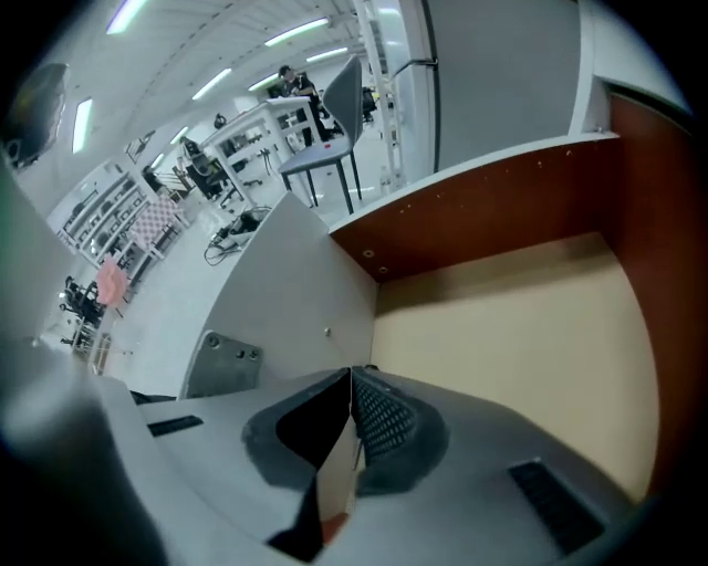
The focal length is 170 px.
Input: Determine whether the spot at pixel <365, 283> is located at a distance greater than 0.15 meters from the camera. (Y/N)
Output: Y
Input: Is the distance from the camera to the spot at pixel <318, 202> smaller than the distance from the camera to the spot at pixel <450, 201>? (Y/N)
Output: N
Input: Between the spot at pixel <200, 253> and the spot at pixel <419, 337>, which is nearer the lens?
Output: The spot at pixel <419, 337> is closer to the camera.
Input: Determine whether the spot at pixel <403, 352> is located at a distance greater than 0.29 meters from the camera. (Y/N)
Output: N
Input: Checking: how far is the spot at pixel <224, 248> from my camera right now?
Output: About 1.08 meters from the camera.
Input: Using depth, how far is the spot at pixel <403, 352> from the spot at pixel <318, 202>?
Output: 1.29 meters
